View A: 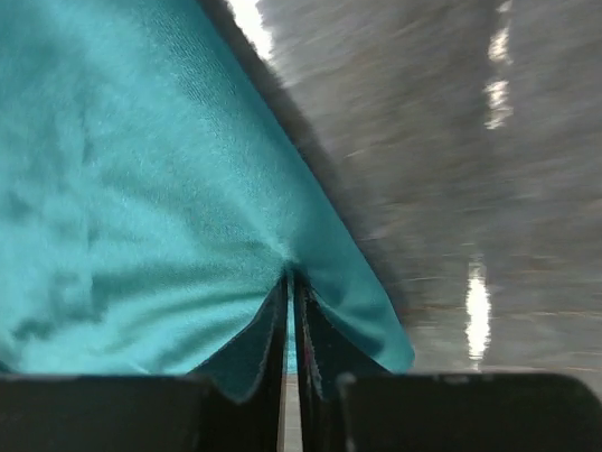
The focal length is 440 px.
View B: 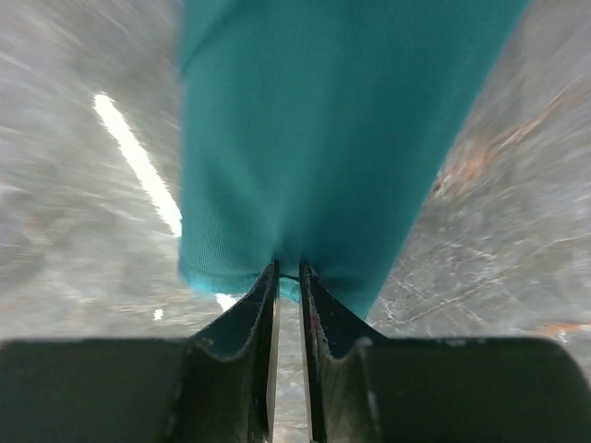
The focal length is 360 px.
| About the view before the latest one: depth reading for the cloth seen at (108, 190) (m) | 0.14 |
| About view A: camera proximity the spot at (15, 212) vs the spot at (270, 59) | spot at (270, 59) |
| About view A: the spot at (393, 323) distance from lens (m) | 0.15 |
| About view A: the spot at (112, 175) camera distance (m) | 0.14 |
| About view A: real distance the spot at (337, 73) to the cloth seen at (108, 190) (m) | 0.08 |
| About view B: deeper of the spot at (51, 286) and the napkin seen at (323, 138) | spot at (51, 286) |
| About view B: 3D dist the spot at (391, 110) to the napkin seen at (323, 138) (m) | 0.02 |
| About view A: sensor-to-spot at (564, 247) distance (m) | 0.12 |
